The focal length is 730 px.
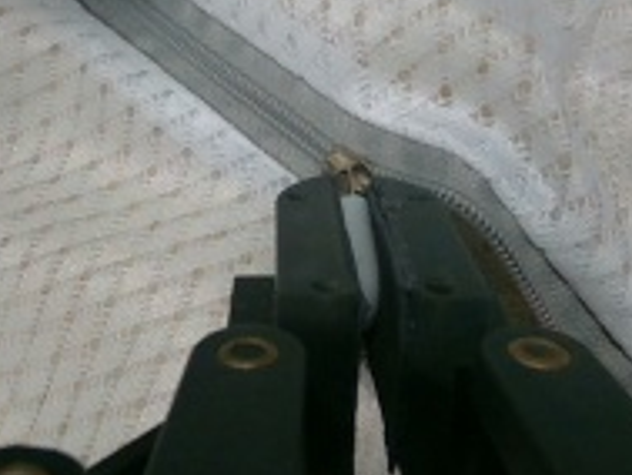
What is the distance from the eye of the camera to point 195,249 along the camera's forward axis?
128 mm

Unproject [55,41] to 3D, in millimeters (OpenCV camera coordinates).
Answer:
(-51, -38, 138)

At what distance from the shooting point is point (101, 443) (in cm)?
12.8

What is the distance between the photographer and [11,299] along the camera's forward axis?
136 mm

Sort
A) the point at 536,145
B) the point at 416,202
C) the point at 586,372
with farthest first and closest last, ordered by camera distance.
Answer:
the point at 536,145, the point at 416,202, the point at 586,372

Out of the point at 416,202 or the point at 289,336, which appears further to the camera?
the point at 416,202

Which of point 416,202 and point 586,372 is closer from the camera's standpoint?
point 586,372

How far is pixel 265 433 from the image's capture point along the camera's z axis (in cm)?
5.7

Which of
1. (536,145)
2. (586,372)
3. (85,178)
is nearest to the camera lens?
(586,372)

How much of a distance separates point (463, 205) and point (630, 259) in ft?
0.091

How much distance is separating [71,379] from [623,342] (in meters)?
0.092

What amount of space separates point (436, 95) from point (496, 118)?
0.035ft

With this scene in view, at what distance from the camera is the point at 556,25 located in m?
0.115

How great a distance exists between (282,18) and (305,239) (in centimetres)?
6.0

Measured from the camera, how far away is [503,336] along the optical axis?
0.070 metres

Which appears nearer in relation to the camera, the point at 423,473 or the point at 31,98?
the point at 423,473

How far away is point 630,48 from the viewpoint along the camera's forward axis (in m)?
0.112

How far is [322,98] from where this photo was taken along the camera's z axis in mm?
115

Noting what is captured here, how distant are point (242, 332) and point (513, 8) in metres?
0.076

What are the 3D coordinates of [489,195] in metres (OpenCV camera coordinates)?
(0.024, -0.006, 0.102)

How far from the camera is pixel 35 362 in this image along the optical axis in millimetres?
134

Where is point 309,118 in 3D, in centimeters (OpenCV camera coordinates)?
(-0.1, -1.9, 11.4)

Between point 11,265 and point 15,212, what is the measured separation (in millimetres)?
10
